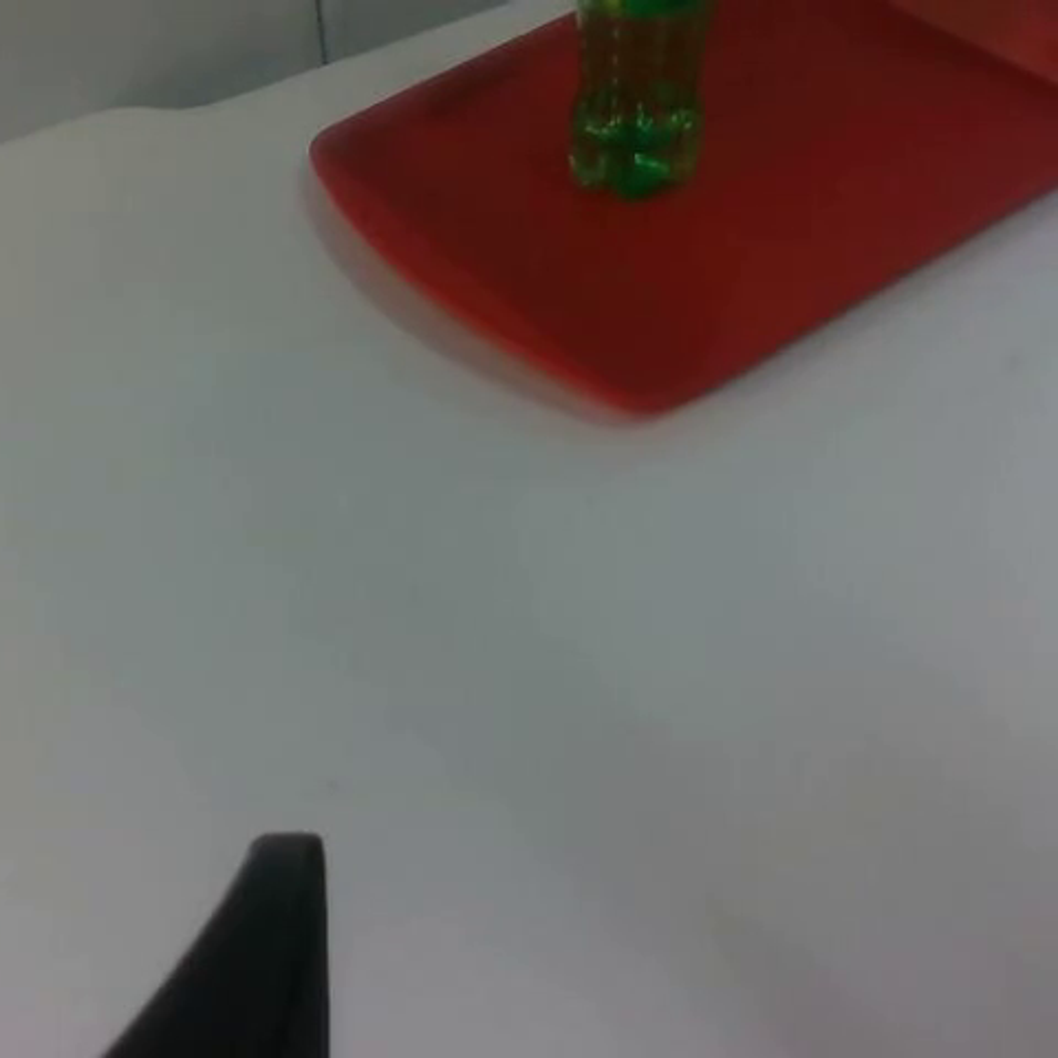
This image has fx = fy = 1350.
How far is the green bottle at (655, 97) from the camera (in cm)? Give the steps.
Actual size ≈ 5.3 cm
Edge pixels: (580, 94), (697, 100)
Size in the image = √((697 - 580)² + (100 - 94)²) = 117 px
Depth = focal length · actual size / size in the image = 1350 · 5.3 / 117 = 61.2 cm
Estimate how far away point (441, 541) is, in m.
0.524
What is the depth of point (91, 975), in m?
0.420
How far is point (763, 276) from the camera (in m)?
0.606
